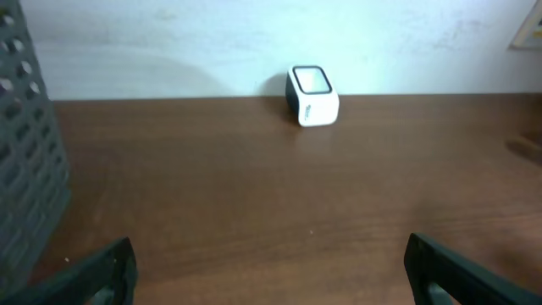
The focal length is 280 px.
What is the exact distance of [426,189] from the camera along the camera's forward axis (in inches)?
18.75

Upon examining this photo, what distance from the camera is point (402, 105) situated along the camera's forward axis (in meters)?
0.72

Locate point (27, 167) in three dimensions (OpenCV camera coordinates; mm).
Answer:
(-242, 14, 269)

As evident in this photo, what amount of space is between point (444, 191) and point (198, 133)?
45.9 centimetres

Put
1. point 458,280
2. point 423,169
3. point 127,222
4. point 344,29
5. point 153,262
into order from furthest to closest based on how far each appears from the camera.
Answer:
1. point 344,29
2. point 423,169
3. point 127,222
4. point 153,262
5. point 458,280

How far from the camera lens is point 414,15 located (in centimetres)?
64.6

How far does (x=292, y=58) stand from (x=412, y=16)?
0.991 feet

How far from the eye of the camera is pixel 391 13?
631 mm

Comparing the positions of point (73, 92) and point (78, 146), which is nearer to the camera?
point (78, 146)

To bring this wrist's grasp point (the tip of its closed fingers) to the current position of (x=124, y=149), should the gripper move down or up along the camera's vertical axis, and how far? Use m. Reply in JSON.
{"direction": "up", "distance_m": 0.040}

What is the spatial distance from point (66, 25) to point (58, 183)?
34.3 cm

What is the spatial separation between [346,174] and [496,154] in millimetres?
367

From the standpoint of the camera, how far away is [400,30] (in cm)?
66.0

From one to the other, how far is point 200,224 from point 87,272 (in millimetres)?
310

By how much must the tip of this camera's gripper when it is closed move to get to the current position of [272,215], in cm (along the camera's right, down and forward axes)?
(0.1, 5.6, 30.2)

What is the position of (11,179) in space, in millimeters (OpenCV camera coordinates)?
(-236, 23, 246)

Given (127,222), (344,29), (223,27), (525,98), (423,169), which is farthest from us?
(525,98)

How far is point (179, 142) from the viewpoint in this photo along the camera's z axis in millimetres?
505

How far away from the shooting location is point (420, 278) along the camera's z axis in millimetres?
84

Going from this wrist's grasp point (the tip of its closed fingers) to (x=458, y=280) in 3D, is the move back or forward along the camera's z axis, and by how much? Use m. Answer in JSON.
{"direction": "back", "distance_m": 0.027}

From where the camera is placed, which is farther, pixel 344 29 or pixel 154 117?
pixel 344 29

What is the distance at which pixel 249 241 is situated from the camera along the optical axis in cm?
36.0

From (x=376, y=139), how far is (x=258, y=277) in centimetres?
39.3

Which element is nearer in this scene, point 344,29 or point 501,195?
point 501,195

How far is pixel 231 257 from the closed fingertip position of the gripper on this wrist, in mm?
268

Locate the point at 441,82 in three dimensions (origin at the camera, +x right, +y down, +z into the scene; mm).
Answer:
(487, -204, 785)

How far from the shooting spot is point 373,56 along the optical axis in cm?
68.6
